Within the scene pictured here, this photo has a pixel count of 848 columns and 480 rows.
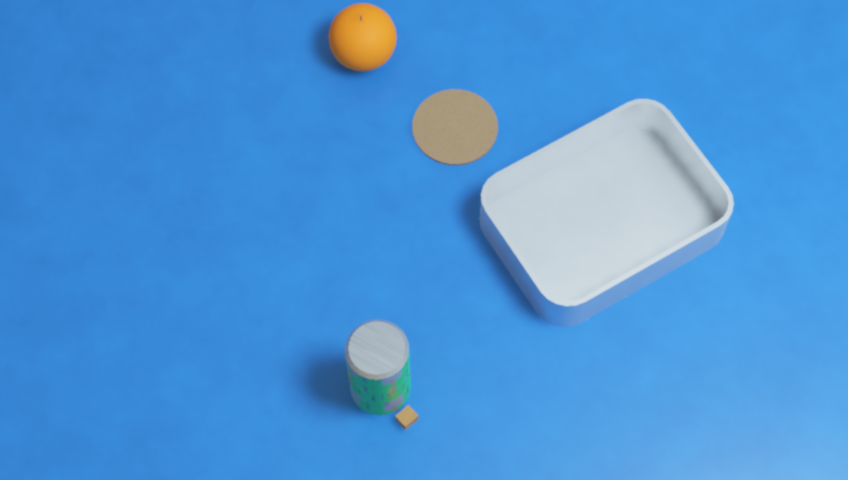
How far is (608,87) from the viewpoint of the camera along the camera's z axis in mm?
1821

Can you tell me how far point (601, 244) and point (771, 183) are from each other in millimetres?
217

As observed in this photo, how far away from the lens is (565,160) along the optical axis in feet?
5.80

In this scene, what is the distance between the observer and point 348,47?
1.78m

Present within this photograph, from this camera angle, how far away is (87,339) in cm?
168.7

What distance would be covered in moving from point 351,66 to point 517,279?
329 millimetres

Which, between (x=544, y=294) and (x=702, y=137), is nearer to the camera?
(x=544, y=294)

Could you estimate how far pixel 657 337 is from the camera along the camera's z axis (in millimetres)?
1684

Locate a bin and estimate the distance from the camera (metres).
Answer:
(604, 211), 1.747 metres

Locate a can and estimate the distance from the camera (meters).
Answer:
(378, 366), 1.542 meters

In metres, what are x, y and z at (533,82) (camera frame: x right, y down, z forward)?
(0.132, -0.190, 1.825)

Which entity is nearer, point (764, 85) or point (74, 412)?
point (74, 412)

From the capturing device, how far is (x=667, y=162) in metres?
1.77

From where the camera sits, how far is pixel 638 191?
1.76 m

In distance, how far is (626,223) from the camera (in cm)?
174.1

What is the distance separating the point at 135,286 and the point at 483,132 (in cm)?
44.3

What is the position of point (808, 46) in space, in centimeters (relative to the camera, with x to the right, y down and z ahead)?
(46.9, -23.6, 184.4)

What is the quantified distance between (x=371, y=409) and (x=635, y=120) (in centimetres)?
46.8
